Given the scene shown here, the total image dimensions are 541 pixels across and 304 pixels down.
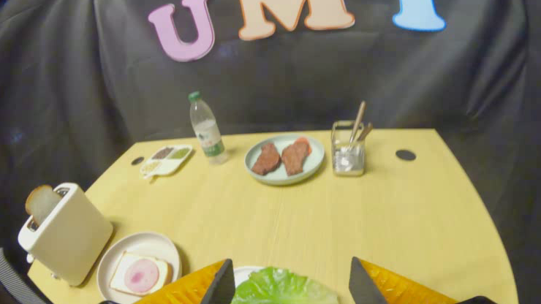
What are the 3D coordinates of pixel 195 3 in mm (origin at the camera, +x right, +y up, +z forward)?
(-286, 619, 673)

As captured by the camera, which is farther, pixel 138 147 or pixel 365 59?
pixel 138 147

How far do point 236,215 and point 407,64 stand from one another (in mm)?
706

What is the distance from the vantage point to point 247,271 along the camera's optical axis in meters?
0.341

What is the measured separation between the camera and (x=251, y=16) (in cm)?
67.0

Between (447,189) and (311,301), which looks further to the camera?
(447,189)

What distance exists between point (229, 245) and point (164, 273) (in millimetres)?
139

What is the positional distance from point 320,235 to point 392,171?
28.3cm

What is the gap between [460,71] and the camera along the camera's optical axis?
0.552 m

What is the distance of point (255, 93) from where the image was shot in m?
0.825

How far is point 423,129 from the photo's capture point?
72.3cm

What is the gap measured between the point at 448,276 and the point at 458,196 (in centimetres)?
24.7

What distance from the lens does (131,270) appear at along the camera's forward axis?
1.134ft

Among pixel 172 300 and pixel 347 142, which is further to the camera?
pixel 347 142

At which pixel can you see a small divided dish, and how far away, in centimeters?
(166, 159), 73.6 centimeters

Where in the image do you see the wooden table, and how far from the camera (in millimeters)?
(408, 213), 411 millimeters

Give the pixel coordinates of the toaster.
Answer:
(66,234)

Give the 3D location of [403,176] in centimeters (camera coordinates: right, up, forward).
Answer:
(32.4, -6.4, 51.8)

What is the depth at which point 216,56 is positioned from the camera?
78.1cm

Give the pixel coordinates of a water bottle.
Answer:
(206, 128)

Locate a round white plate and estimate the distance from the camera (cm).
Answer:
[111,258], 37.9 cm

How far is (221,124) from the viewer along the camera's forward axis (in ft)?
3.055
